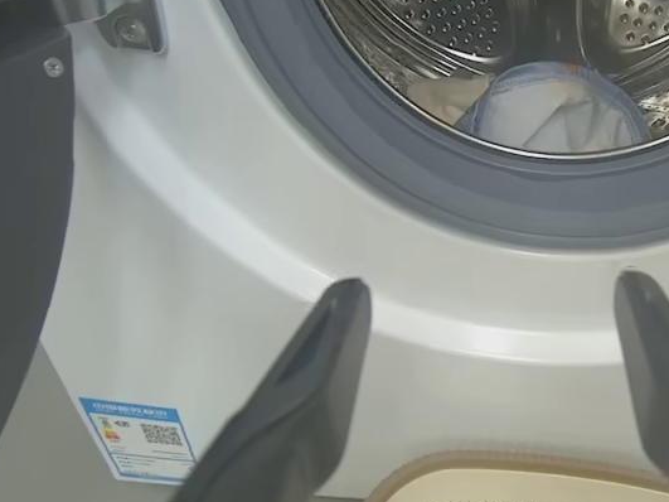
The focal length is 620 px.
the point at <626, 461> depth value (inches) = 17
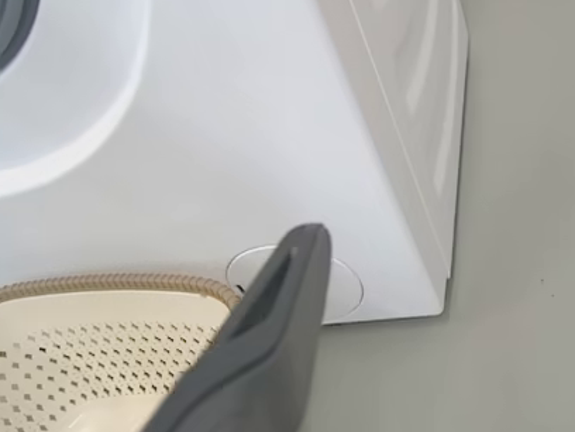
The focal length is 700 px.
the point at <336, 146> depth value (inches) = 17
